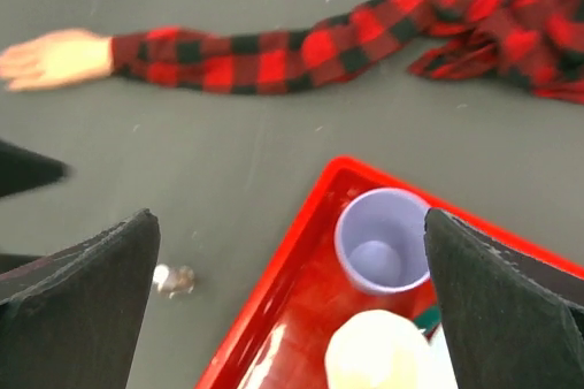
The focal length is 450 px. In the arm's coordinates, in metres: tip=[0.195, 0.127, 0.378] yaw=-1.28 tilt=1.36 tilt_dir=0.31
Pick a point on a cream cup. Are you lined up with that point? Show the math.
Cream cup: pixel (375, 367)
Where the gripper would land if lowered vertically: (312, 338)
Gap right in the image ≈ 0.052 m
Gap up in the image ≈ -0.032 m
Image right, in the arm's axes = (cos(yaw), sin(yaw)) = (cos(-1.28), sin(-1.28)) = (0.287, -0.958)
Image up, in the arm's axes = (-sin(yaw), cos(yaw)) = (0.958, 0.287)
Move = gap right × image right + gap up × image up = 0.052 × (0.287, -0.958) + (-0.032) × (0.958, 0.287) = (-0.016, -0.059) m
Target = tip + move = (0.195, 0.127) + (-0.016, -0.059) = (0.179, 0.068) m
Distance to move = √((-0.016)² + (-0.059)²) = 0.061 m
Lined up (within 0.02 m)? 0.061 ≥ 0.02, so no
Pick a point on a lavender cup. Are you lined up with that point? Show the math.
Lavender cup: pixel (382, 241)
Where the gripper would land if lowered vertically: (312, 338)
Gap right in the image ≈ 0.072 m
Gap up in the image ≈ 0.086 m
Image right, in the arm's axes = (cos(yaw), sin(yaw)) = (cos(-1.28), sin(-1.28)) = (0.287, -0.958)
Image up, in the arm's axes = (-sin(yaw), cos(yaw)) = (0.958, 0.287)
Move = gap right × image right + gap up × image up = 0.072 × (0.287, -0.958) + 0.086 × (0.958, 0.287) = (0.103, -0.044) m
Target = tip + move = (0.195, 0.127) + (0.103, -0.044) = (0.298, 0.083) m
Distance to move = √(0.103² + (-0.044)²) = 0.112 m
Lined up (within 0.02 m)? 0.112 ≥ 0.02, so no
